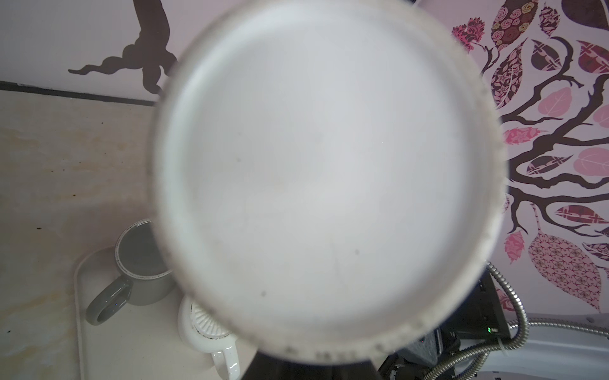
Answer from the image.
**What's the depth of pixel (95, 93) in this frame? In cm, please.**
46.7 centimeters

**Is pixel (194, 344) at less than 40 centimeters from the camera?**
Yes

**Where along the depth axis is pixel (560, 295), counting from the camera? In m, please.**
0.505 meters

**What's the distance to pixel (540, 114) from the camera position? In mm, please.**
492 millimeters

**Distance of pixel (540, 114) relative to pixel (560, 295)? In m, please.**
0.404 meters

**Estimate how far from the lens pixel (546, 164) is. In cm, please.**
49.2 centimeters

